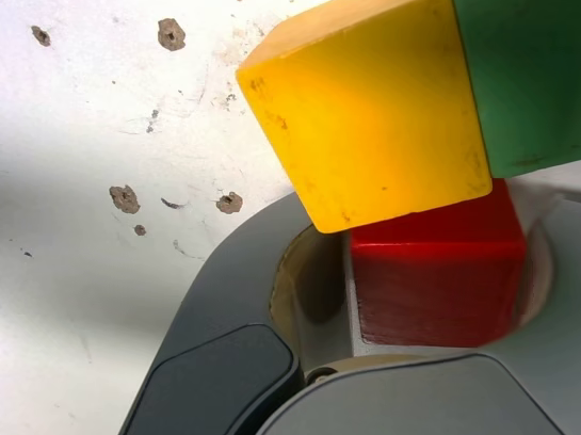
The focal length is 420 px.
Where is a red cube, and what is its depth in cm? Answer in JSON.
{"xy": [437, 284], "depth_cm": 10.6}
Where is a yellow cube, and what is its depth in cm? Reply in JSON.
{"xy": [369, 108], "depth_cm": 7.7}
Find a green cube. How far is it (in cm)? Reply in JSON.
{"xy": [566, 59], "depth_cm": 6.8}
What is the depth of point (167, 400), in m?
0.07
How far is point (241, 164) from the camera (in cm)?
13.6
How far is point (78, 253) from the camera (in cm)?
17.2
